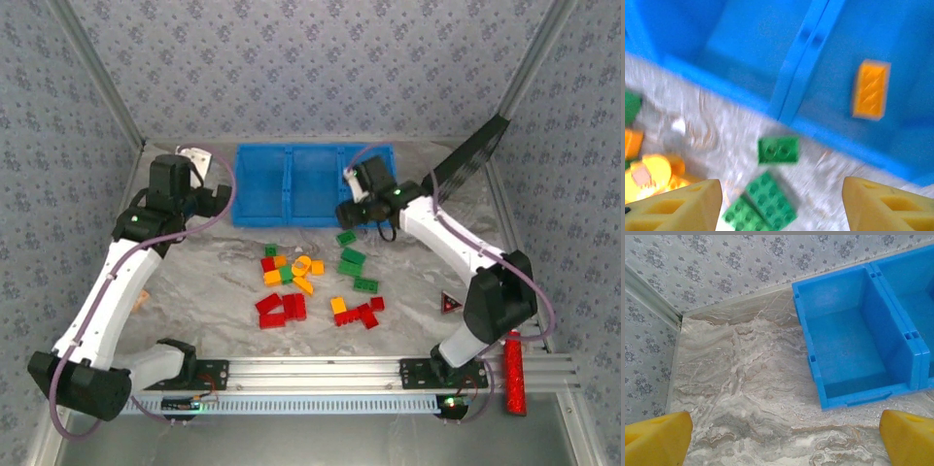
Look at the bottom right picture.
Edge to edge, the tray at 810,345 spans 5.9in.
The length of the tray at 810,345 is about 9.7in.
